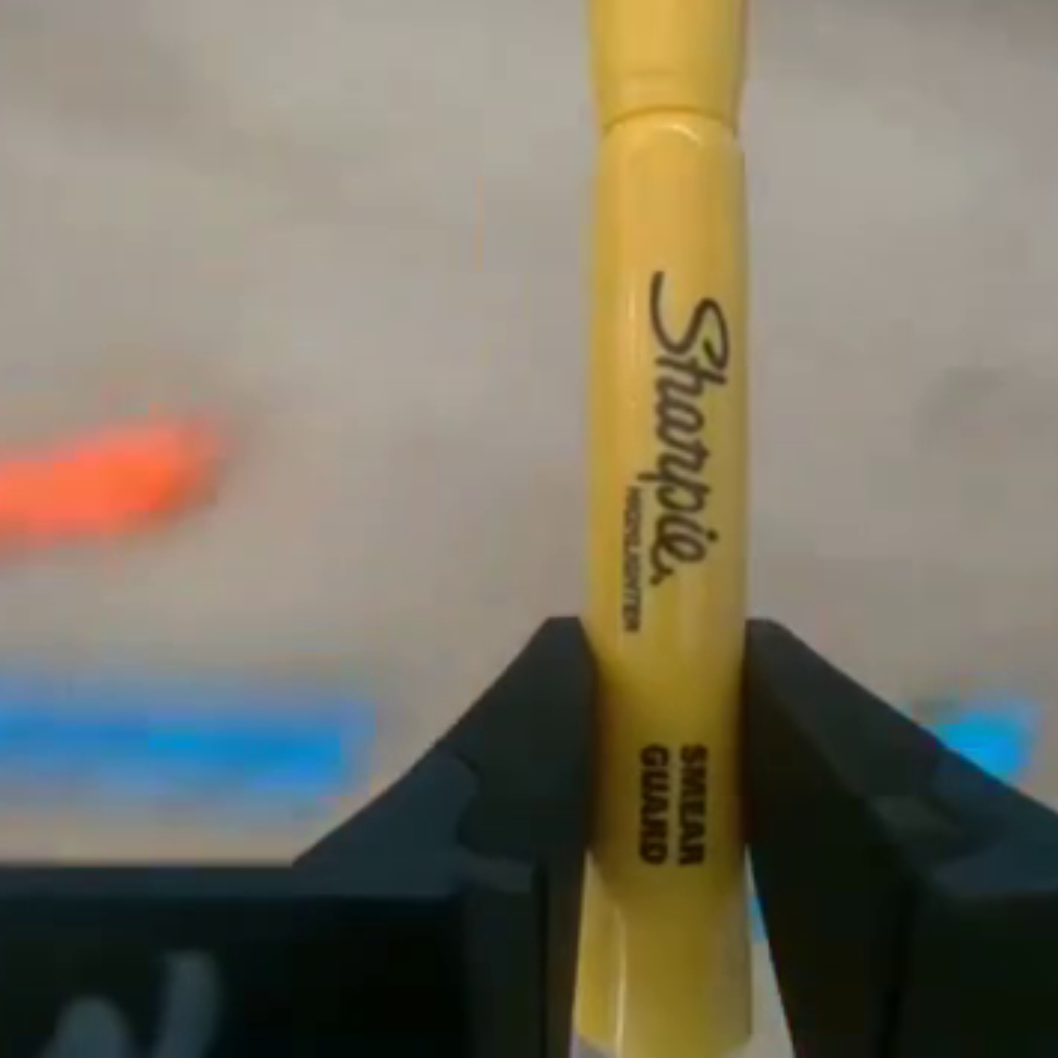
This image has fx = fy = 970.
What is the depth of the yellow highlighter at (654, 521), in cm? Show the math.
Physical span ≈ 1.6 cm
Edges: (588, 521), (746, 521)
Span in pixels = 746 - 588 = 158 px
Depth = focal length × physical span / span in pixels = 970 × 1.6 / 158 = 9.8 cm
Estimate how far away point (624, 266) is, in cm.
9.8
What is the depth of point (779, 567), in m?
0.215
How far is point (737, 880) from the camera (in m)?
0.097
